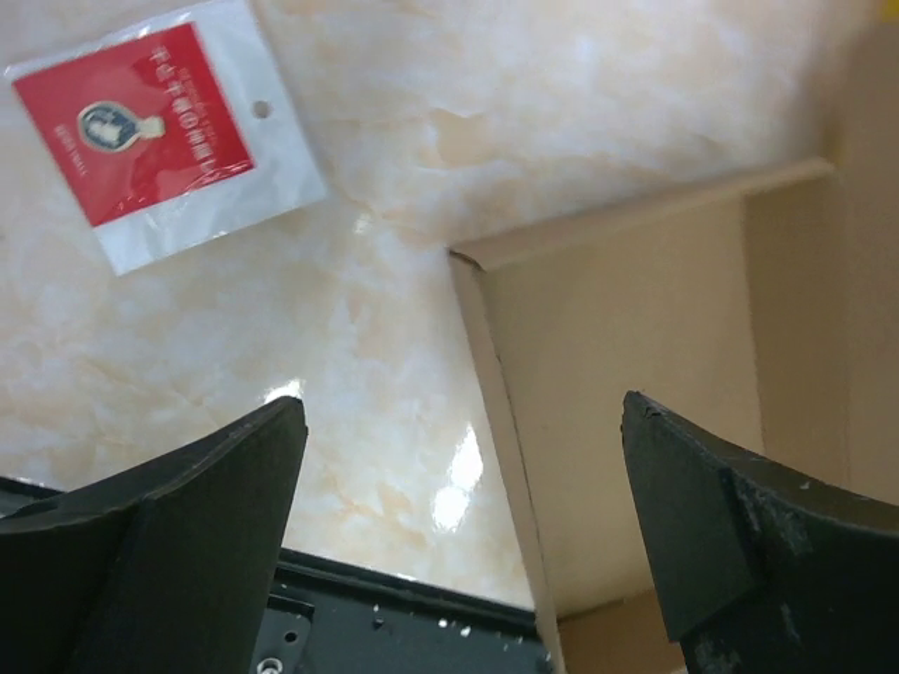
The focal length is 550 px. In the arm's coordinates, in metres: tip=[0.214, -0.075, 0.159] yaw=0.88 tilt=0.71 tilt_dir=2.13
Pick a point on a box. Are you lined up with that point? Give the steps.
Box: pixel (738, 298)
Going straight down, the gripper lands at: (390, 320)
Offset right in the image ≈ 0.213 m
Offset up in the image ≈ 0.004 m
Image right, in the arm's axes = (cos(yaw), sin(yaw)) = (cos(0.88), sin(0.88)) = (0.637, 0.771)
Image up, in the arm's axes = (-sin(yaw), cos(yaw)) = (-0.771, 0.637)
Move = offset right × image right + offset up × image up = 0.213 × (0.637, 0.771) + 0.004 × (-0.771, 0.637) = (0.133, 0.167) m
Goal = tip + move = (0.214, -0.075) + (0.133, 0.167) = (0.347, 0.092) m
Length of the move = √(0.133² + 0.167²) = 0.213 m
Lined up (within 0.02 m)? 0.213 ≥ 0.02, so no
